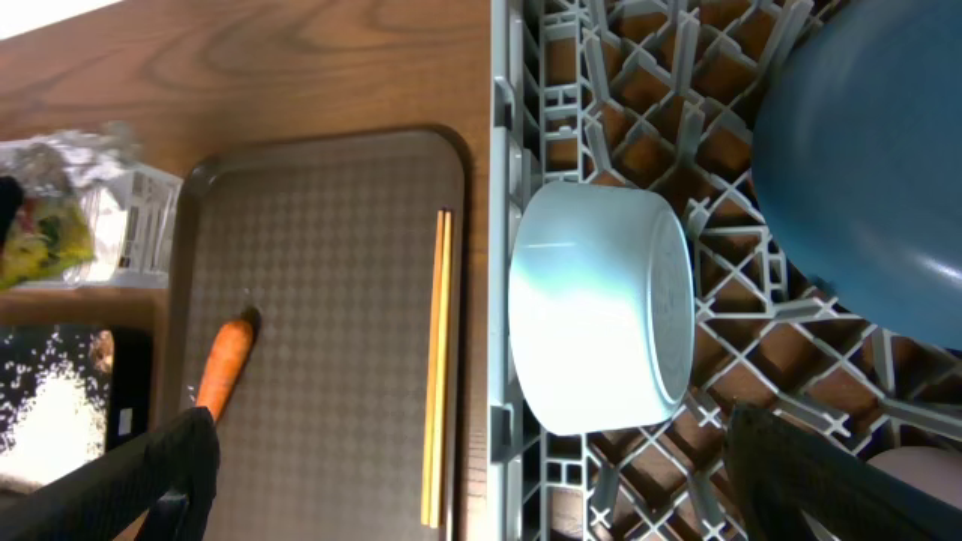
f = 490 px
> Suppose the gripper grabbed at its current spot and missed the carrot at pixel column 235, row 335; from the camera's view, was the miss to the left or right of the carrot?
Right.
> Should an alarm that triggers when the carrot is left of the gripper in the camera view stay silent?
No.
